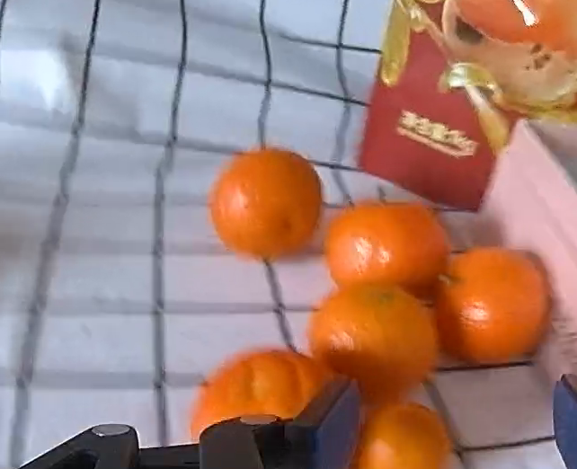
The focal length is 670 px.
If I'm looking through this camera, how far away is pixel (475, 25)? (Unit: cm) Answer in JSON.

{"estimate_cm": 30}

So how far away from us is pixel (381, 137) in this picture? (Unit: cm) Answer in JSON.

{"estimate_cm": 36}

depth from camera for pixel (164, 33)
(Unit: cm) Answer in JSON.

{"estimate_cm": 33}

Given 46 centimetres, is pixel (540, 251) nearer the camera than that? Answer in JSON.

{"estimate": true}

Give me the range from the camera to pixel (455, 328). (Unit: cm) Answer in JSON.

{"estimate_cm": 24}

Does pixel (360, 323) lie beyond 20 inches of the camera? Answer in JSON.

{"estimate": false}

